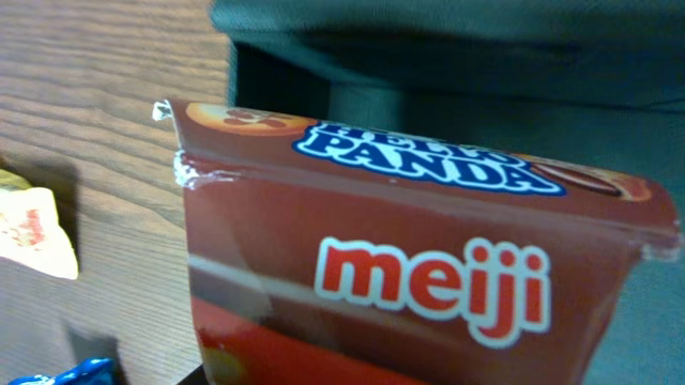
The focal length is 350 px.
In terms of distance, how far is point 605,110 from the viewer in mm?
126

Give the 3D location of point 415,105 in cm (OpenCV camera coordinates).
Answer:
(3.2, -3.6, 14.7)

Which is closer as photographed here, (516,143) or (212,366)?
(212,366)

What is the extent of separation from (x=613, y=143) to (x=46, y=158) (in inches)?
11.96

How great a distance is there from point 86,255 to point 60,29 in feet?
0.453

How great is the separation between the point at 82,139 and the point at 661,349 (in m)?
0.305

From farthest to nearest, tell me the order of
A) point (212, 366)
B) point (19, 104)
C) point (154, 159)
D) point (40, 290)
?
point (40, 290), point (19, 104), point (154, 159), point (212, 366)

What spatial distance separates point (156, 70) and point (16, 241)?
5.77 inches

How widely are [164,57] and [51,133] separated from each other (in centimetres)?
10.0

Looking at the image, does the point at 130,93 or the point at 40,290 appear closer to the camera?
the point at 130,93

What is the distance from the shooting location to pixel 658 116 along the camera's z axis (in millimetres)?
123

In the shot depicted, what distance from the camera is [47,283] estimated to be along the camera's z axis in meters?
0.241

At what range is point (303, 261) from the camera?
5.4 cm

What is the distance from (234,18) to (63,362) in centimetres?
29.6

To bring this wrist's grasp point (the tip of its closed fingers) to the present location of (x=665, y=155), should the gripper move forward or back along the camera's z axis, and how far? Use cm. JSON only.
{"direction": "forward", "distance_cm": 2.9}

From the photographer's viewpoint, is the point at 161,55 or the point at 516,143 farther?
the point at 161,55

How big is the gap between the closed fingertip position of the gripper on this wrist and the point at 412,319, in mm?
48

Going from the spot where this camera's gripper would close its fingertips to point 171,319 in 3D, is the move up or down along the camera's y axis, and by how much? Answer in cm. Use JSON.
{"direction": "down", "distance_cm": 4.4}

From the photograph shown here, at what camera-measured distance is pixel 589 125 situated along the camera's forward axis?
128 millimetres

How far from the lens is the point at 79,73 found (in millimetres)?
201

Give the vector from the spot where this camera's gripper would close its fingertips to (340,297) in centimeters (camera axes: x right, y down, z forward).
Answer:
(0.0, -1.9, -4.2)

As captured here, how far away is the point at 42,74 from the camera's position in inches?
8.25

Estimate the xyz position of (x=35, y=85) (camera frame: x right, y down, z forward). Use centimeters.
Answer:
(-18.7, -6.5, 21.3)

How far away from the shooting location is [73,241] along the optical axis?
0.740 ft

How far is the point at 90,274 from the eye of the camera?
0.742ft

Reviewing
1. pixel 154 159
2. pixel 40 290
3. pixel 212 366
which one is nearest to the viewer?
pixel 212 366

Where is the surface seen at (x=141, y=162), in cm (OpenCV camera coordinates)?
(-11.3, -1.7, 19.8)
